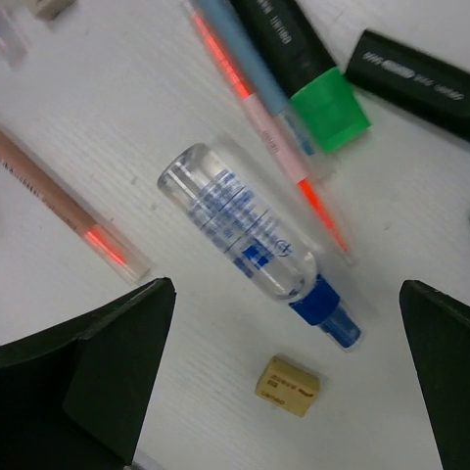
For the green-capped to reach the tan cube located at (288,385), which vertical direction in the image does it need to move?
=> down
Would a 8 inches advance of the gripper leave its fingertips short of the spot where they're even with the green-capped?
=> nope
